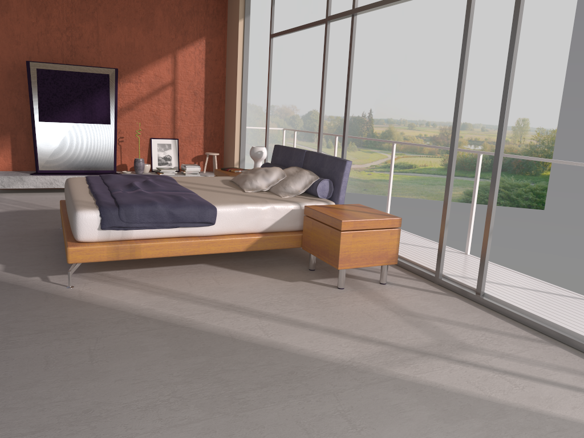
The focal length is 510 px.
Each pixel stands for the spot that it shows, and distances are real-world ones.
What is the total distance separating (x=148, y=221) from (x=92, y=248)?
45 centimetres

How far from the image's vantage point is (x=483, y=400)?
2491 mm

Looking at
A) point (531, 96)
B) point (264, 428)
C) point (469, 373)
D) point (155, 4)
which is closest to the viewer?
point (264, 428)

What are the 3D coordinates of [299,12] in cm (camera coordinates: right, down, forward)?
(34, -984, 2413)

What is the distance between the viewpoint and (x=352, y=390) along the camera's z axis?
2512mm

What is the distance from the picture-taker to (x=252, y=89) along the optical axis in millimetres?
25378

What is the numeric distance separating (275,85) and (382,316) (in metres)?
22.8

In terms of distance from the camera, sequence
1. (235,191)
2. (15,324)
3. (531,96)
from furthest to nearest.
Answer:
(531,96)
(235,191)
(15,324)

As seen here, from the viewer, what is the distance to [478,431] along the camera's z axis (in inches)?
88.1

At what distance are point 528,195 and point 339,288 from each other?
2189cm

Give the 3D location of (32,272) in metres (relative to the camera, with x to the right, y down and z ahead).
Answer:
(-2.05, 0.42, 3.98)

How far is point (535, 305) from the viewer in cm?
365

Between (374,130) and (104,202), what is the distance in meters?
21.5

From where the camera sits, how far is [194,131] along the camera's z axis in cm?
859

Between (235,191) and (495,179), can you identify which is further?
(235,191)

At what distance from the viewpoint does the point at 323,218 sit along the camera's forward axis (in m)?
4.07

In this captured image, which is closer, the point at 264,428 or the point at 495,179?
the point at 264,428

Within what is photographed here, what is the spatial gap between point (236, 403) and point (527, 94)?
23.6 metres

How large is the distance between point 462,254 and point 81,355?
360 centimetres

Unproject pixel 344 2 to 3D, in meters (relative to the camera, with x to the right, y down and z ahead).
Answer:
(2.43, -10.08, 23.55)

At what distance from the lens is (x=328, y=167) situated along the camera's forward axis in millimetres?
4927

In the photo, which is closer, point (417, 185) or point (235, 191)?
point (235, 191)

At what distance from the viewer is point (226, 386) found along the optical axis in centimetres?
249
